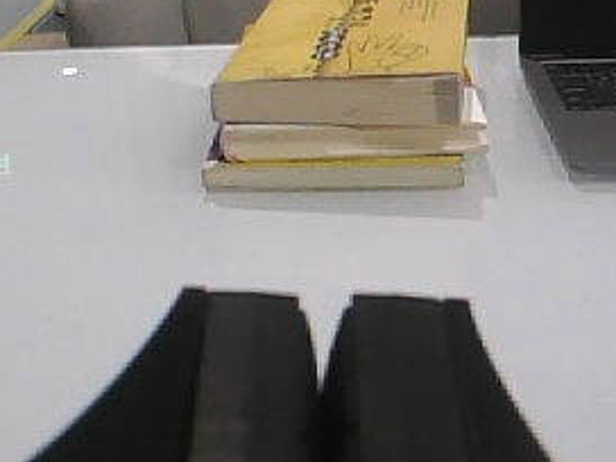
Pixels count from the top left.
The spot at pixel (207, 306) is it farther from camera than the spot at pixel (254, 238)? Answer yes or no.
no
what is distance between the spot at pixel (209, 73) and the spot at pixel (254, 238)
The spot at pixel (254, 238) lies at a distance from the spot at pixel (209, 73) of about 29 cm.
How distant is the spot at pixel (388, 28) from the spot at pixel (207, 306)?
The vector from the spot at pixel (207, 306) to the spot at pixel (388, 28) has a length of 61 cm.
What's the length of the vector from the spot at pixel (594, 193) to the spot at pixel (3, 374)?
The Euclidean distance from the spot at pixel (594, 193) to the spot at pixel (3, 374) measures 33 cm.
